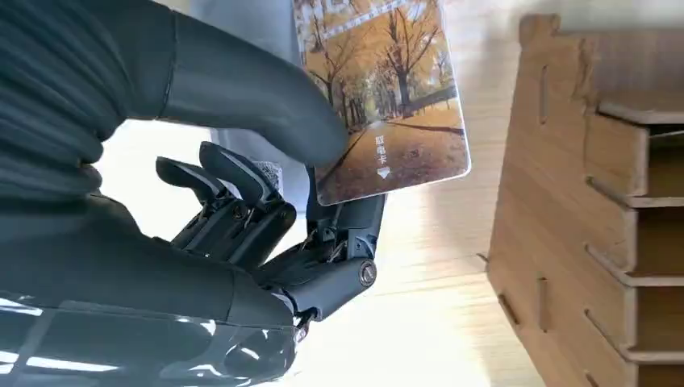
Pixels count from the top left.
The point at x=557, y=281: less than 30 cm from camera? Yes
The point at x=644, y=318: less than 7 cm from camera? No
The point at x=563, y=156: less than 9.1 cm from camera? No
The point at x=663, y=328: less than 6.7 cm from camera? No
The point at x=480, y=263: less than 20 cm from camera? No
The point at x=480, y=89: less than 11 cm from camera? No
